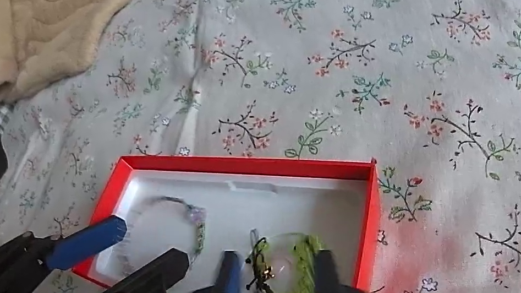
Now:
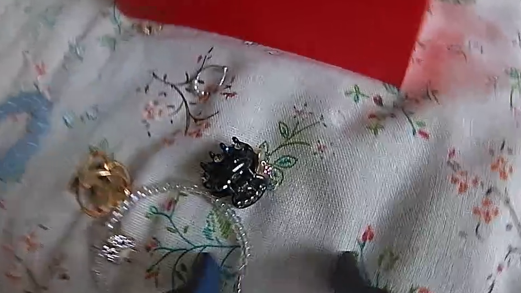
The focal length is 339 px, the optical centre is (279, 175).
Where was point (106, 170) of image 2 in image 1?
out of view
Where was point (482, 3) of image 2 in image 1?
[440, 204]
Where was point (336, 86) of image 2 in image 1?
out of view
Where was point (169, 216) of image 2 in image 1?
out of view
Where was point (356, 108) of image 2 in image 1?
out of view
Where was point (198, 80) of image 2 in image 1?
out of view
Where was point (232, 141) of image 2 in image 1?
out of view
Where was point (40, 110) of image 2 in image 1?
out of view
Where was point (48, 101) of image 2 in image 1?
out of view
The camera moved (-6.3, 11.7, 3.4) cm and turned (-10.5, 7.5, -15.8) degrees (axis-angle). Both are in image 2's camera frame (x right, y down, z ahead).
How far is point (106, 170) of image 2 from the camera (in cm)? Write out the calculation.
In image 1: out of view, so can't triangulate
Estimated depth ~ 13.3 cm
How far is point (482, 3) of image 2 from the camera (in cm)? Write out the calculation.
In image 1: (440, 204)
Lens distortion: too large to triangulate
Estimated depth ~ 17.1 cm
